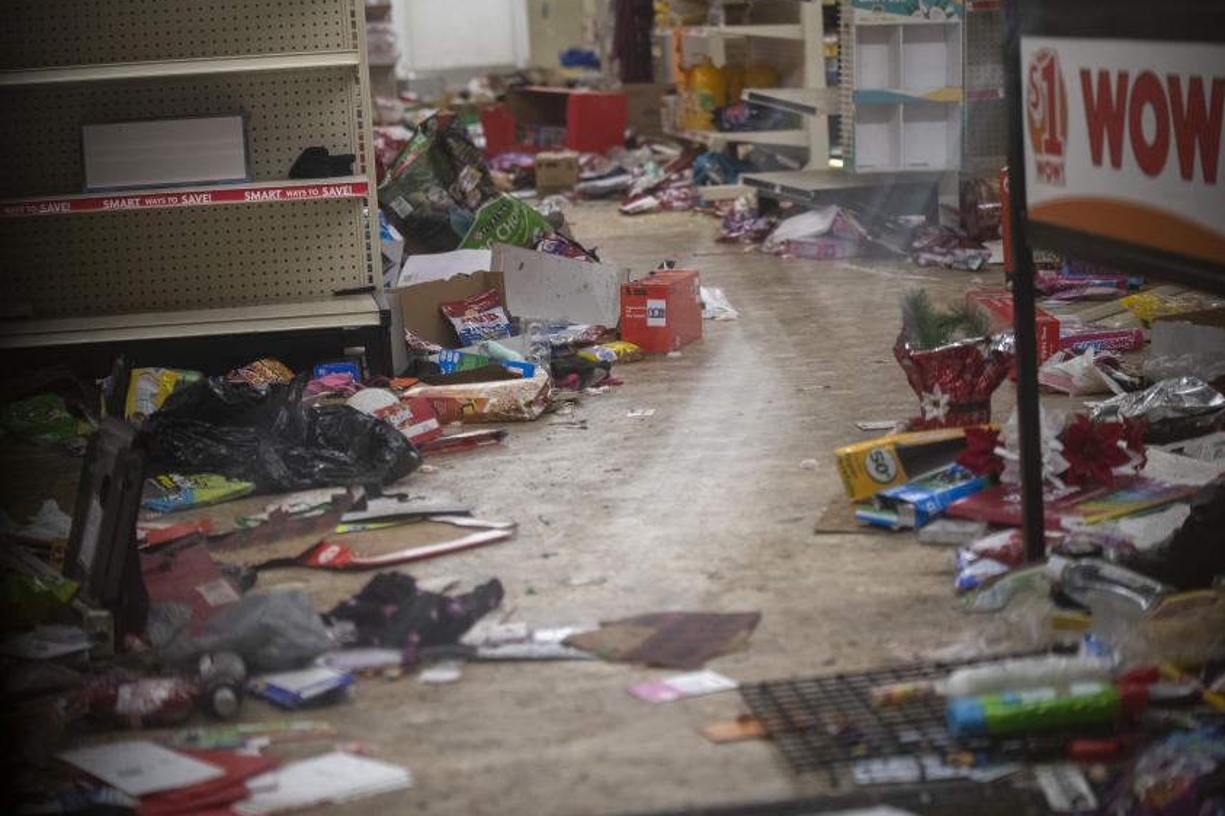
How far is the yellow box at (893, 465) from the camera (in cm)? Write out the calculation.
Edges: (838, 474), (966, 443)
Real size ≈ 36.9 cm
Size in the image = √((966 − 838)² + (474 − 443)²) = 132 px
Focal length ≈ 1540 px
Depth = focal length × real size / size in the image = 1540 × 36.9 / 132 = 430.5 cm
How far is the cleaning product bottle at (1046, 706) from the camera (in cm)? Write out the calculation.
Edges: (945, 720), (1147, 700)
Real size ≈ 37.0 cm
Size in the image = √((1147 − 945)² + (720 − 700)²) = 203 px
Depth = focal length × real size / size in the image = 1540 × 37.0 / 203 = 280.7 cm
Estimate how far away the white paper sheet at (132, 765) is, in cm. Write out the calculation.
Edges: (60, 756), (224, 773)
Real size ≈ 30.8 cm
Size in the image = √((224 − 60)² + (773 − 756)²) = 165 px
Depth = focal length × real size / size in the image = 1540 × 30.8 / 165 = 287.5 cm
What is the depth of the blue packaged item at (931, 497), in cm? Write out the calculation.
Edges: (884, 515), (987, 476)
Real size ≈ 29.8 cm
Size in the image = √((987 − 884)² + (515 − 476)²) = 110 px
Depth = focal length × real size / size in the image = 1540 × 29.8 / 110 = 417.2 cm
